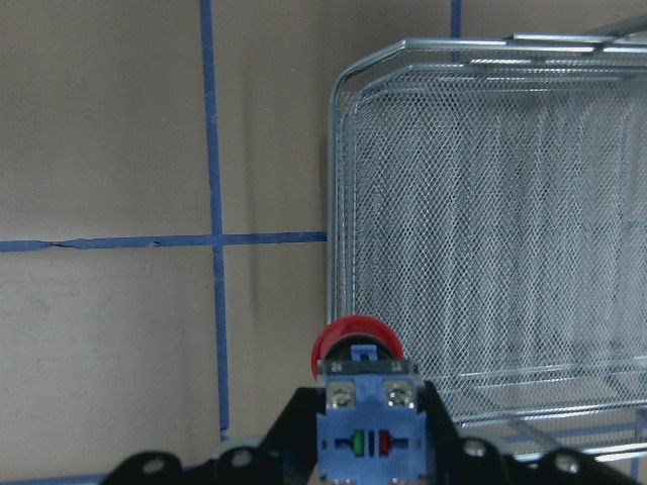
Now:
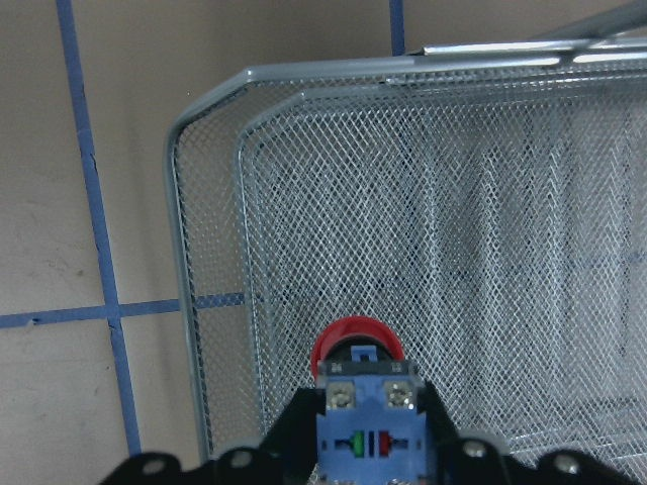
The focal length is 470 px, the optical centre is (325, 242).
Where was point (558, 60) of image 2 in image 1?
[592, 49]
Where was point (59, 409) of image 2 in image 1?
[165, 319]
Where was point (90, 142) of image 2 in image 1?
[214, 103]
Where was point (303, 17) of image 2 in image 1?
[386, 18]
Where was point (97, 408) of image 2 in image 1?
[196, 320]
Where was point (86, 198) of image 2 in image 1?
[206, 147]
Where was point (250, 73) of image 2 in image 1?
[404, 42]
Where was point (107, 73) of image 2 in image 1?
[232, 49]
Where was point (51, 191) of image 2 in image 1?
[179, 139]
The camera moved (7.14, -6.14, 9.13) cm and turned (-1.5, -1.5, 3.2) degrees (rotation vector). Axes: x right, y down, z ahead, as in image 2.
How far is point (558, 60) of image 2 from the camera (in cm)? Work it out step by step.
Match in image 1: (592, 49)
Lens distortion: small
Corrected for the turn = (592, 49) rotated by (1.5, 1.5, -3.2) degrees = (600, 16)
Shift in y = 16 - 60 = -44 px
Pixels from centre = 16 - 242 = -226 px
Depth = (focal length * move down - pixels from centre * move ahead) / shift = (470 * (-6.14) - (-226) * 9.13) / (-44) = (-2885.8 - (-2063.38)) / (-44) = -822.42 / (-44) = 18.7 cm
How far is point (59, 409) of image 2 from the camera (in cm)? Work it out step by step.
Match in image 1: (165, 319)
Lens distortion: small
Corrected for the turn = (165, 319) rotated by (1.5, 1.5, -3.2) degrees = (183, 314)
Shift in x = 183 - 59 = 124 px
Pixels from centre = 183 - 325 = -142 px
Depth = (focal length * move right - pixels from centre * move ahead) / shift = (470 * 7.14 - (-142) * 9.13) / 124 = (3355.8 - (-1296.46)) / 124 = 4652.26 / 124 = 37.5 cm
